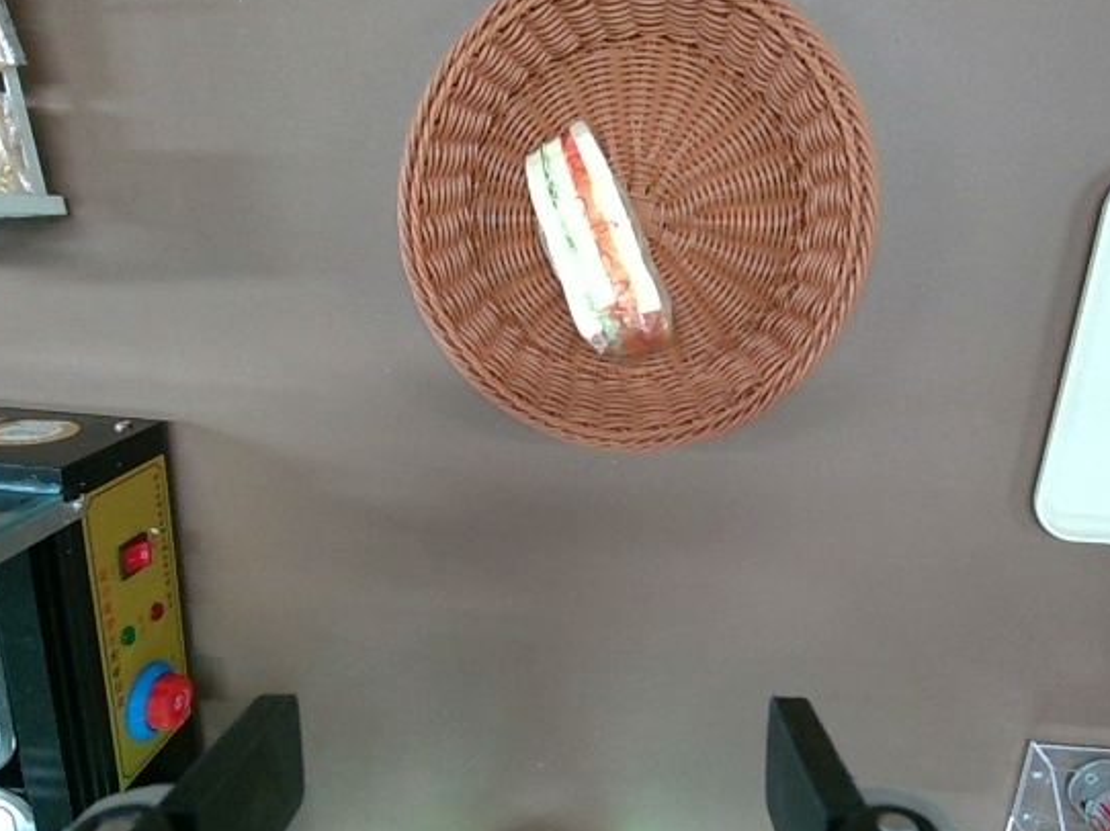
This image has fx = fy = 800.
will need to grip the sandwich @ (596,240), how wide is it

5.5 cm

